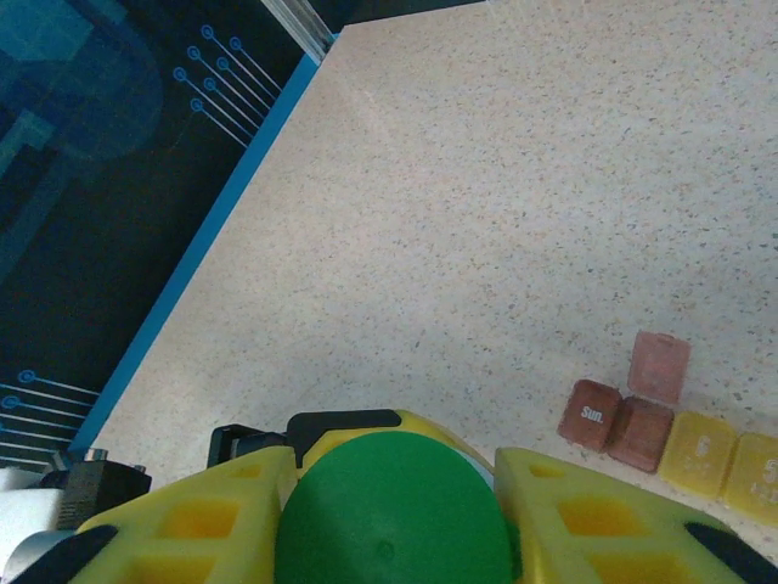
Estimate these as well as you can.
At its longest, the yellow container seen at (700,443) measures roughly 4.0 cm.
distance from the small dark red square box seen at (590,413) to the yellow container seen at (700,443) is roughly 5.8 cm
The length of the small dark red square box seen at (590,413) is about 3.8 cm.
